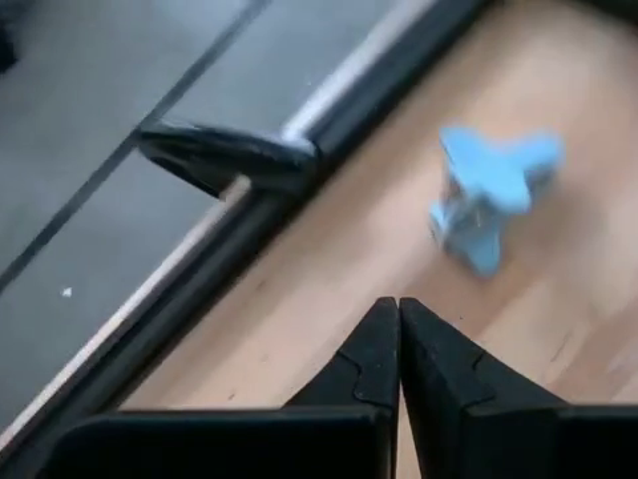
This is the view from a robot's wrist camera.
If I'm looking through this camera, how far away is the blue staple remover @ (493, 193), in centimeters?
12.8 centimeters.
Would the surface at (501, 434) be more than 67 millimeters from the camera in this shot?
No.
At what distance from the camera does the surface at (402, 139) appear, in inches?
7.8 inches.
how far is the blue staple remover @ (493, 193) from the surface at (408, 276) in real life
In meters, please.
0.062 meters.
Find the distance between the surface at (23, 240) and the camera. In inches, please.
70.2 inches.
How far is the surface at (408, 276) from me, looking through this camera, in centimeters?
18.0 centimeters.
